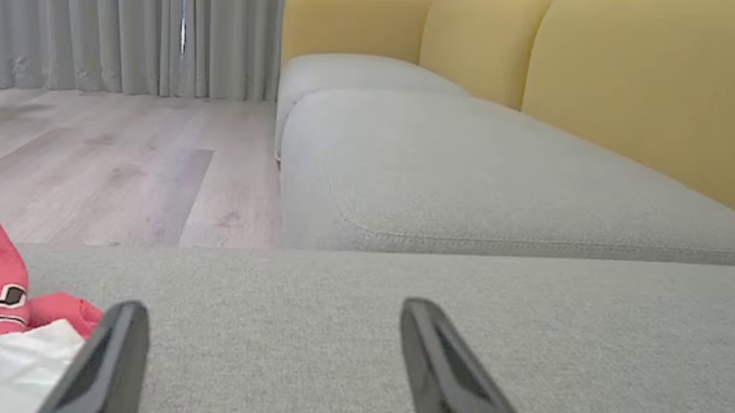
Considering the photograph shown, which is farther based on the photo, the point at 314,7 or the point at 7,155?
the point at 314,7

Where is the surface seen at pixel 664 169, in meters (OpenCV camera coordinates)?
(0.490, -0.058, 1.155)

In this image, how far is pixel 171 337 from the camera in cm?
34.2

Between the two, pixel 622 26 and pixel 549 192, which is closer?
pixel 549 192

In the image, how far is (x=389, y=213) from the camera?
2.442ft

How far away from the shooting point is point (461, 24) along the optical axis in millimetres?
2352

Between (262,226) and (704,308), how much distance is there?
1293 mm

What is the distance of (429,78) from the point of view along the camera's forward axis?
2107 mm

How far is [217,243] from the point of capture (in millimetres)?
1510

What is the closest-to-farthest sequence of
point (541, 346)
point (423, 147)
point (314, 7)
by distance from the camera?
point (541, 346) < point (423, 147) < point (314, 7)

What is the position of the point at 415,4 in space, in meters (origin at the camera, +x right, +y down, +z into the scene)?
(0.191, -0.852, 2.849)

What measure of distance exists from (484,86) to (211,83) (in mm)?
2094

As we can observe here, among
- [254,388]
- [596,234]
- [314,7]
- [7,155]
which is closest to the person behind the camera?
[254,388]

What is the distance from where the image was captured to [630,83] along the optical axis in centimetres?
129.2

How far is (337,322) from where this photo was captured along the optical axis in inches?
14.89

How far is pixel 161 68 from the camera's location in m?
3.595

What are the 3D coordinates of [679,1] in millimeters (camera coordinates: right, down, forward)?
(525, -345, 1199)

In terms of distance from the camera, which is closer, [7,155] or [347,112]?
[347,112]

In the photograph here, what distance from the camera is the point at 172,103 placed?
336.0 cm

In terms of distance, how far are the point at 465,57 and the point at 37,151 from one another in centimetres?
152.1

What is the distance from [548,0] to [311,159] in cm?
101.2

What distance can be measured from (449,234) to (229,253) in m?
0.310

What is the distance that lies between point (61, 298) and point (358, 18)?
2.685 meters
